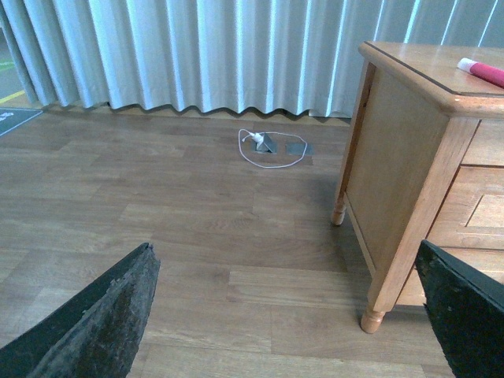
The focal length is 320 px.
How big is the sideways gap from the hand to the drawer located at <485, 151>, and which way (millimetres)? Return JSON. Use signs: + is right.
=> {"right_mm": 298}
How far in the gripper's pointing direction does the drawer located at <485, 151> lie beyond the fingertips (millimetres)? Return JSON.
=> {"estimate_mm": 303}
